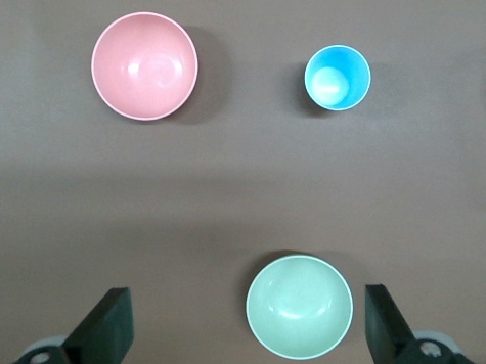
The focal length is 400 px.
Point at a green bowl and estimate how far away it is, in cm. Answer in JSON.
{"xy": [299, 301], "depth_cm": 54.2}
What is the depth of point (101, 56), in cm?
49.1
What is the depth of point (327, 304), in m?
0.537
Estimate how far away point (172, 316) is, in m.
0.551
